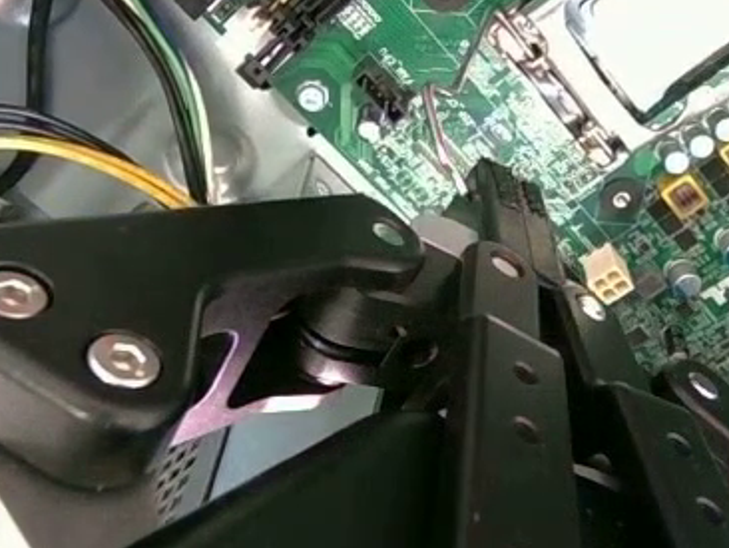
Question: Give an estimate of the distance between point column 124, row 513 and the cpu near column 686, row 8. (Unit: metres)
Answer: 0.166m

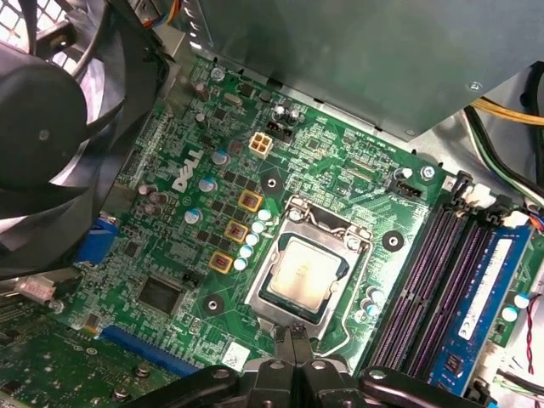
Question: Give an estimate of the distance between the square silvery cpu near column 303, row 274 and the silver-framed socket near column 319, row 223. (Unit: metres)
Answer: 0.029m

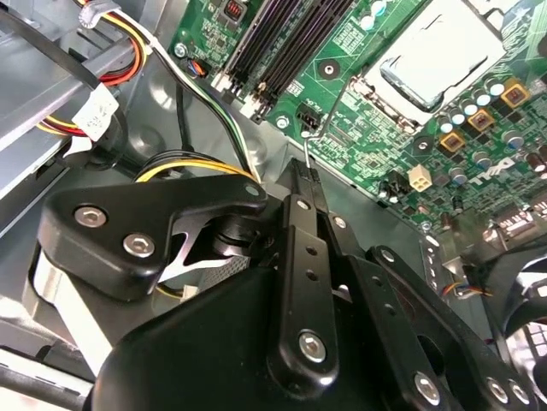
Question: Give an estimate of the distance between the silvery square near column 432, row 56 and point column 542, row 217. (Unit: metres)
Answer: 0.137m

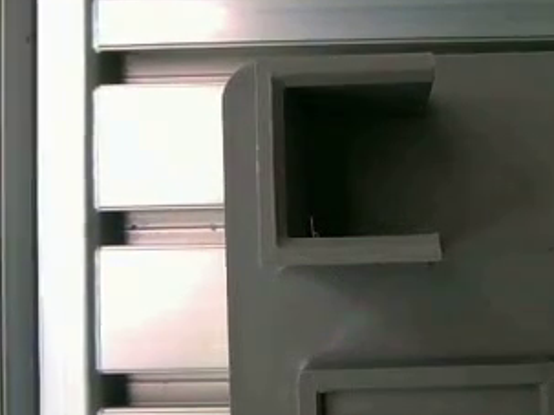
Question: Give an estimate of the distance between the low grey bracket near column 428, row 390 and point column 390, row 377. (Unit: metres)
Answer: 0.009m

